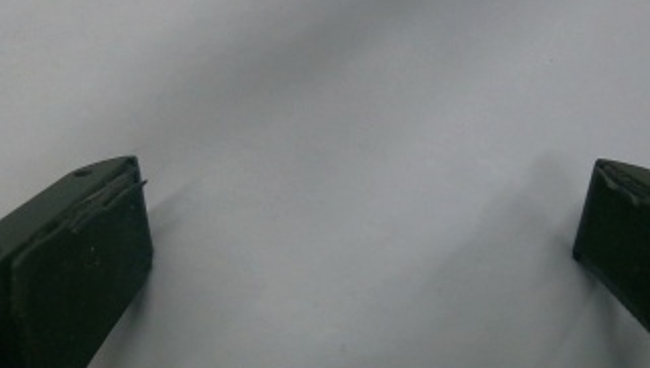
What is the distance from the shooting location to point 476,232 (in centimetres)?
9.8

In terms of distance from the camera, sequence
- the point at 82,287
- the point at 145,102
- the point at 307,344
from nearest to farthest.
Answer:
the point at 82,287
the point at 307,344
the point at 145,102

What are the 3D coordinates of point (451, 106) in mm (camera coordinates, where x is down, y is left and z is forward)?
(-20, -32, 112)

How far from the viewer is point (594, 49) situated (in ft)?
0.392

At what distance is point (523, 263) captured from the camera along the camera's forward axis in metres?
0.096

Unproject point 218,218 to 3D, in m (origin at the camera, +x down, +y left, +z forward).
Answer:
(0.008, 0.024, 0.100)

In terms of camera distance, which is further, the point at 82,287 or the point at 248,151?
the point at 248,151

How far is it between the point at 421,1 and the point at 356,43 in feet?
0.082

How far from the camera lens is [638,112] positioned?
4.38 inches

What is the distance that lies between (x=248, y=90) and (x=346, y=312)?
0.060 m

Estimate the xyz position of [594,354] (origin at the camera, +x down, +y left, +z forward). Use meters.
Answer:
(0.035, -0.055, 0.088)

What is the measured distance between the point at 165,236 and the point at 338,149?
44 mm

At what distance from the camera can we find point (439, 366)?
0.087 metres

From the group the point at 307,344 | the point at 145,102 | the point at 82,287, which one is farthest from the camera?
the point at 145,102

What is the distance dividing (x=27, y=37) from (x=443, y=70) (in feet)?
0.369

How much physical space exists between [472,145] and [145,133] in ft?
0.262

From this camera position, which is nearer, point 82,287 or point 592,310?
point 82,287

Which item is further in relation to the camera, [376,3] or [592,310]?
[376,3]

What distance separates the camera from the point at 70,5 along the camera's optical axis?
0.409 ft

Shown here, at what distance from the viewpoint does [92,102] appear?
0.112 meters

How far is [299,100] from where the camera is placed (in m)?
0.112

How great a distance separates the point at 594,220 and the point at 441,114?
4.6 centimetres

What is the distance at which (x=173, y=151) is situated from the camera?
106 mm
